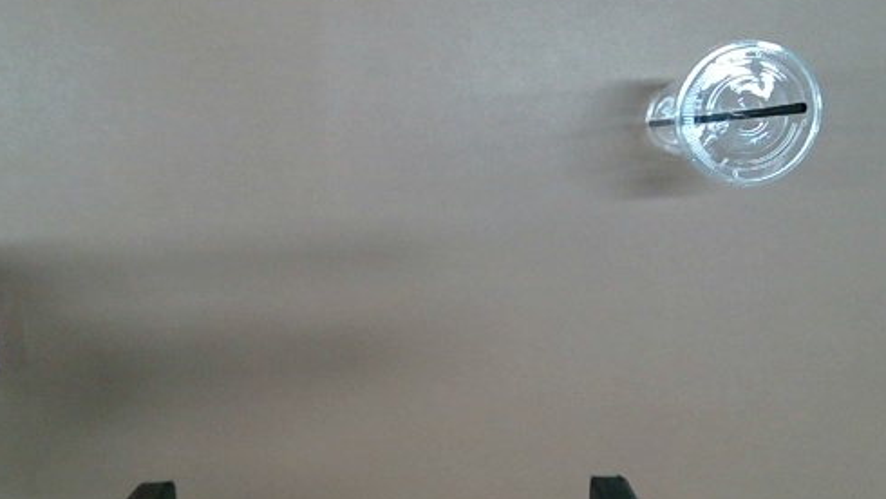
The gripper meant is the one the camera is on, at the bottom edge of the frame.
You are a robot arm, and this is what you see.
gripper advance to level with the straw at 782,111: 29 cm.
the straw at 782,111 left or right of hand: Right.
